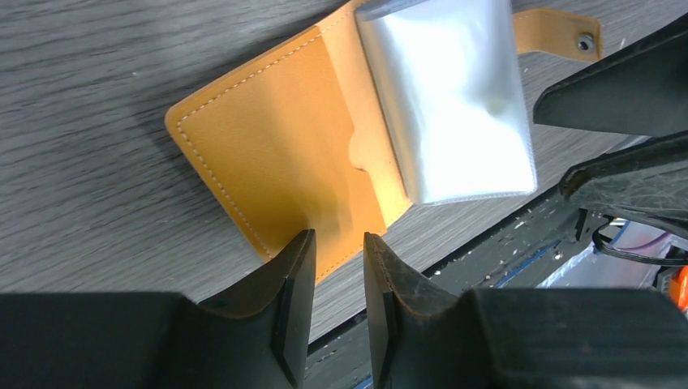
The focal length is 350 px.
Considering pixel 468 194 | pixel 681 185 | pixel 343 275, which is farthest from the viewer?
pixel 343 275

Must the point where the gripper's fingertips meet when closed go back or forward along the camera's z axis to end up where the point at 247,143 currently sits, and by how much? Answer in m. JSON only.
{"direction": "back", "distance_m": 0.030}

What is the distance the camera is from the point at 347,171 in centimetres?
14.9

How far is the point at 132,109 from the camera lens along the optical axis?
4.13 inches

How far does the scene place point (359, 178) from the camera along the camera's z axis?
0.15 m

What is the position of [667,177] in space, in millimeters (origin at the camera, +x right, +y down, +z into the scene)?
(83, -4, 89)

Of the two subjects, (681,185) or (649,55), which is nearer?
(681,185)

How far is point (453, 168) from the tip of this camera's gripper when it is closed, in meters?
0.06

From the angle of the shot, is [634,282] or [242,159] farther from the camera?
[634,282]

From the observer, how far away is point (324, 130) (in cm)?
13.5

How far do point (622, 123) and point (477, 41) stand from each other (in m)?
0.06

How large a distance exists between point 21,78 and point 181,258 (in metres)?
0.07

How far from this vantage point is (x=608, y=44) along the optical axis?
23.8 cm

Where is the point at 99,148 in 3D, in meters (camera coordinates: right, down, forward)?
(-0.074, -0.014, 0.104)

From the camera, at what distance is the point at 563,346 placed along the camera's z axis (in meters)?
0.03

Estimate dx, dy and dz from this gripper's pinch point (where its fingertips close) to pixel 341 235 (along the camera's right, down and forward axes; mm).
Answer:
(2, 0, 12)

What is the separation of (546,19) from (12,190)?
0.712ft

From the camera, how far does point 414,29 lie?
0.410 ft

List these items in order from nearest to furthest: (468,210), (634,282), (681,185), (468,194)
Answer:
(681,185), (468,194), (468,210), (634,282)

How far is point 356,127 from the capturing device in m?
0.14

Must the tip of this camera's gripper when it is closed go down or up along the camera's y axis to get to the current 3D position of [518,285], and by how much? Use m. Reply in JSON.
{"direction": "down", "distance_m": 0.063}

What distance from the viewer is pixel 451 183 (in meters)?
0.15

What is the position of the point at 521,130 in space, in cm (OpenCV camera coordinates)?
(7.3, -2.7, 14.3)

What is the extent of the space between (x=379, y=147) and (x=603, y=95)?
83mm

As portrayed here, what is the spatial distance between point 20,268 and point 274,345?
0.318 feet

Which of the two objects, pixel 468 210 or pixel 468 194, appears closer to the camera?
pixel 468 194

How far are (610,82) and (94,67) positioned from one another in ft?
0.53
